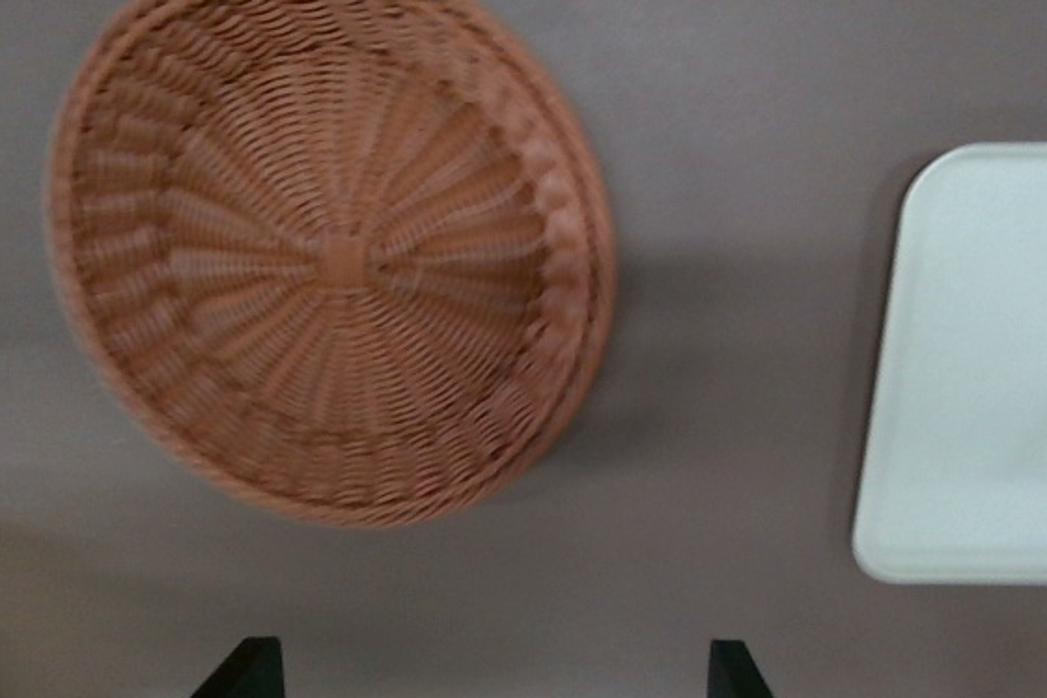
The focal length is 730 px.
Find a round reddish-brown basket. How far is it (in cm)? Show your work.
Location: (333, 232)
Opposite edges: (53, 243), (613, 243)
Span in the image = 613 - 53 = 560 px
Real span: about 28.9 cm
Distance from the camera = focal length * real span / span in the image = 730 * 28.9 / 560 = 37.7 cm
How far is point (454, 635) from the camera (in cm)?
51.2
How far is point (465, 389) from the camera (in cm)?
43.2
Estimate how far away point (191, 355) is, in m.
0.43
